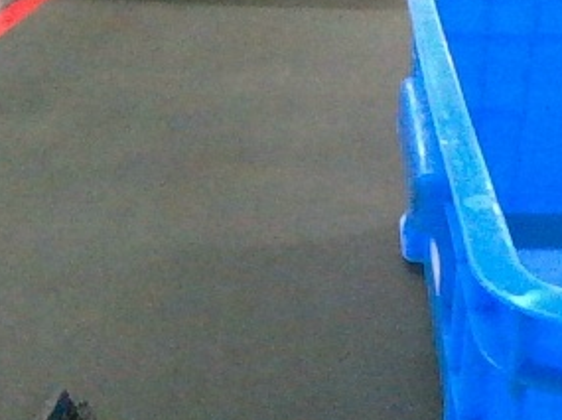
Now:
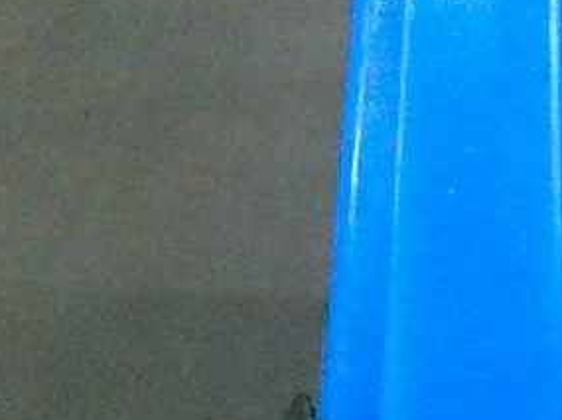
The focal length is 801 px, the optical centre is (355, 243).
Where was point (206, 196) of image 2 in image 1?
[230, 207]
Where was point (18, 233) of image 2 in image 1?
[82, 227]
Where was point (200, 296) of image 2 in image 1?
[234, 256]
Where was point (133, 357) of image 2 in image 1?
[186, 288]
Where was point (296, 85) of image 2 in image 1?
[293, 150]
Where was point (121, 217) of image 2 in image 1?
[165, 218]
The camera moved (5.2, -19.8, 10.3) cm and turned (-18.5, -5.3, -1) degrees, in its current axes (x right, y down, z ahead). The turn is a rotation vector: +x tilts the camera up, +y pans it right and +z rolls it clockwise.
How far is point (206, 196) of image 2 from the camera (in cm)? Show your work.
Same point in image 1: (230, 207)
Lens distortion: small
Corrected for the turn = (230, 207) rotated by (18.5, 5.3, 1) degrees = (303, -66)
Parallax in y = -66 - 196 = -262 px
Pixels from centre = -66 - 243 = -309 px
Depth = (focal length * move down - pixels from centre * move ahead) / parallax = (801 * (-19.8) - (-309) * 10.3) / (-262) = (-15859.8 - (-3182.7)) / (-262) = -12677.1 / (-262) = 48.4 cm
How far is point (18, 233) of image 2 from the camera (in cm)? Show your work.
Same point in image 1: (82, 227)
Lens distortion: small
Corrected for the turn = (82, 227) rotated by (18.5, 5.3, 1) degrees = (152, -43)
Parallax in y = -43 - 233 = -276 px
Pixels from centre = -43 - 243 = -286 px
Depth = (focal length * move down - pixels from centre * move ahead) / parallax = (801 * (-19.8) - (-286) * 10.3) / (-276) = (-15859.8 - (-2945.8)) / (-276) = -12914 / (-276) = 46.8 cm
